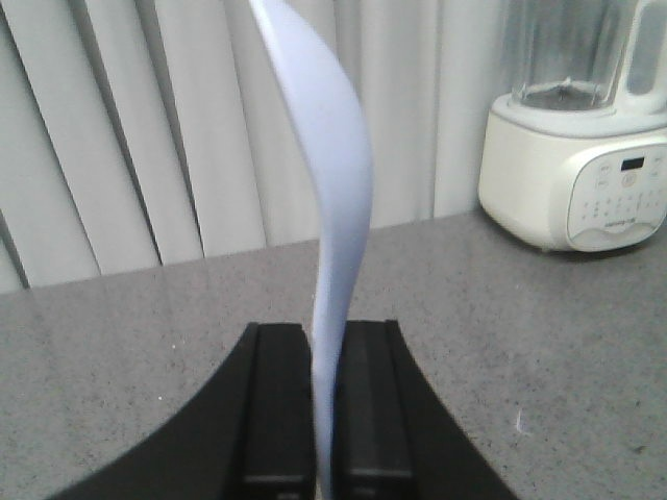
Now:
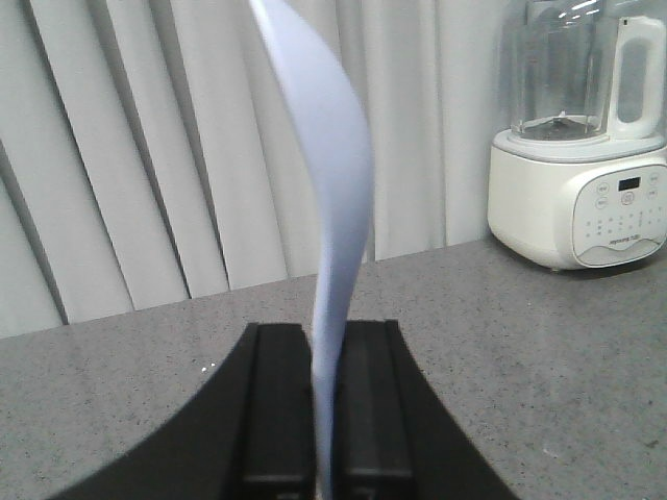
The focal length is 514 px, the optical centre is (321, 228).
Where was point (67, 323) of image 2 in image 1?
[27, 287]
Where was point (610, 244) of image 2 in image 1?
[605, 227]
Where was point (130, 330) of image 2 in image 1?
[96, 298]
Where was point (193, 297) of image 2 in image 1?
[164, 263]
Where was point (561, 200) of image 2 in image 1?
[559, 178]
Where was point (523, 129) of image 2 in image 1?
[525, 96]
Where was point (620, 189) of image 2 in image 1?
[623, 169]
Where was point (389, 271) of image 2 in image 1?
[372, 243]
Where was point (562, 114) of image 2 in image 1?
[568, 80]
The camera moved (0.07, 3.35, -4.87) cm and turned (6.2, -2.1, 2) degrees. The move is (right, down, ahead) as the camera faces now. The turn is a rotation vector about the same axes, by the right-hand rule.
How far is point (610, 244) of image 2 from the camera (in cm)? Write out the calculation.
Same point in image 1: (605, 227)
Lens distortion: small
Without the rotation = (605, 227) rotated by (-6.2, 2.1, -2) degrees = (632, 273)
Parallax in y = 273 − 244 = 29 px
Pixels from centre = 273 − 228 = 45 px
Depth = (focal length × move down − pixels from centre × move ahead) / parallax = (514 × 3.35 − 45 × (-4.87)) / 29 = (1721.9 − (-219.15)) / 29 = 1941.05 / 29 = 66.9 cm
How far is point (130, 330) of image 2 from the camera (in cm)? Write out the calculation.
Same point in image 1: (96, 298)
Lens distortion: small
Without the rotation = (96, 298) rotated by (-6.2, 2.1, -2) degrees = (117, 362)
Parallax in y = 362 − 330 = 32 px
Pixels from centre = 362 − 228 = 134 px
Depth = (focal length × move down − pixels from centre × move ahead) / parallax = (514 × 3.35 − 134 × (-4.87)) / 32 = (1721.9 − (-652.58)) / 32 = 2374.48 / 32 = 74.2 cm
